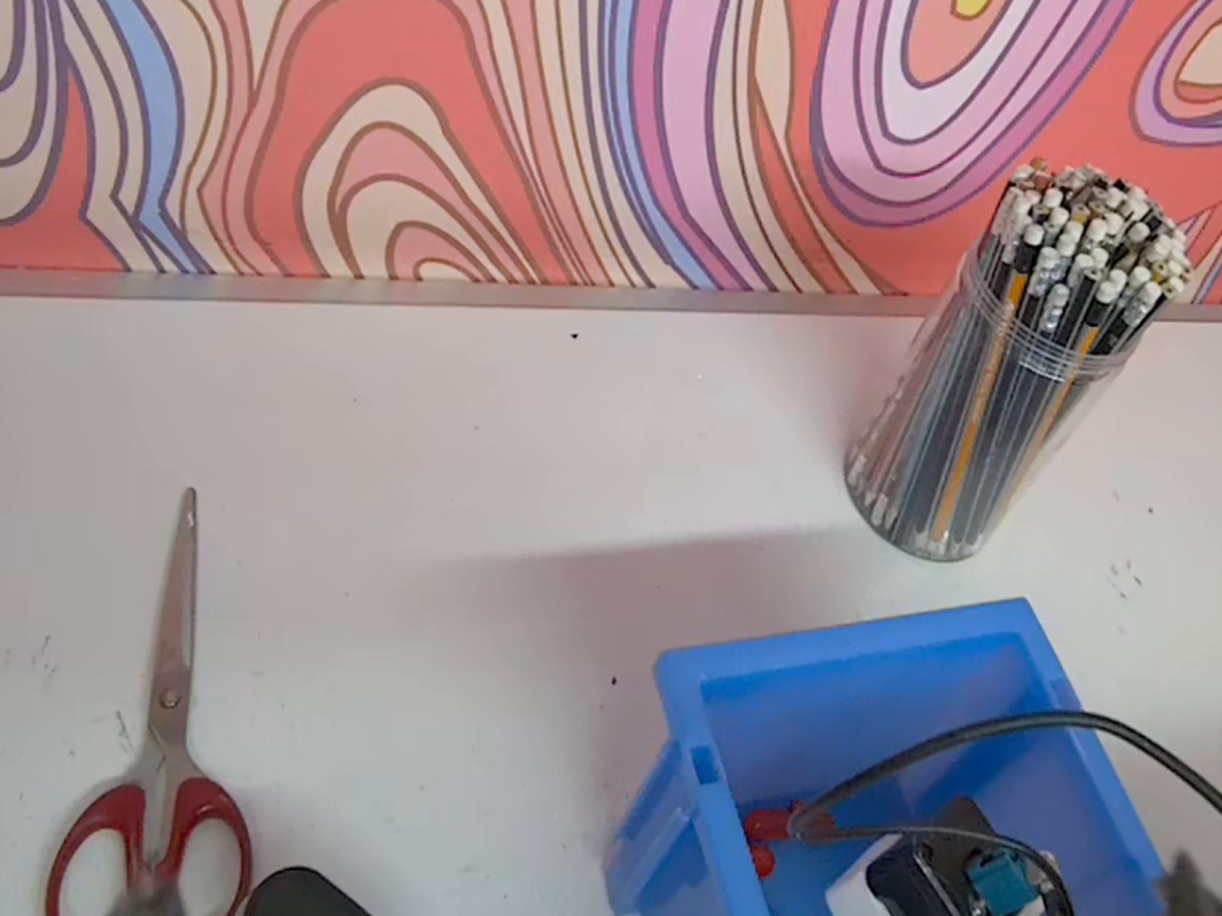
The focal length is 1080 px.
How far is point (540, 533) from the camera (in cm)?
51.0
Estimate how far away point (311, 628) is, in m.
0.448
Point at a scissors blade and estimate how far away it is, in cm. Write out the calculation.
Location: (184, 546)
Endpoints: (165, 740), (193, 487)
Size in the image = √((193 - 165)² + (740 - 487)²) = 255 px
Physical size ≈ 10.2 cm
Distance = focal length · physical size / size in the image = 1080 · 10.2 / 255 = 43.2 cm
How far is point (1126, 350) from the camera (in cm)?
46.6
